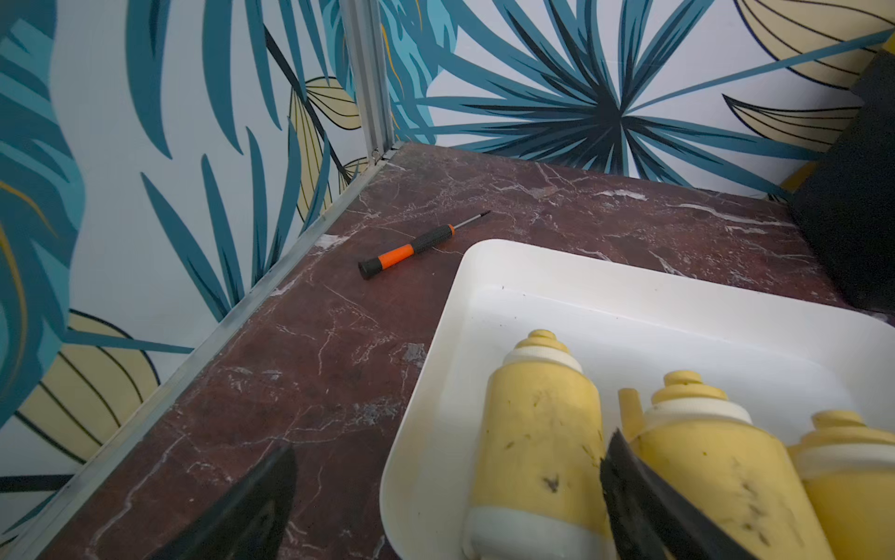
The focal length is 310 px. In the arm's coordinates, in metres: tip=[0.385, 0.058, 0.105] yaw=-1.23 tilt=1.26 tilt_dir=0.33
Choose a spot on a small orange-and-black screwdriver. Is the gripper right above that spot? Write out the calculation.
Small orange-and-black screwdriver: at (371, 267)
Where the gripper would land: (439, 520)
Gap right in the image ≈ -0.061 m
Gap up in the image ≈ 0.163 m
Image right, in the arm's axes = (cos(yaw), sin(yaw)) = (cos(-1.23), sin(-1.23)) = (0.334, -0.942)
Image up, in the arm's axes = (-sin(yaw), cos(yaw)) = (0.942, 0.334)
Move = gap right * image right + gap up * image up = -0.061 * (0.334, -0.942) + 0.163 * (0.942, 0.334) = (0.133, 0.112) m
Target = tip + move = (0.385, 0.058) + (0.133, 0.112) = (0.518, 0.170) m
Length of the move = sqrt(0.133^2 + 0.112^2) = 0.174 m
Lined up (within 0.02 m)? 0.174 >= 0.02, so no
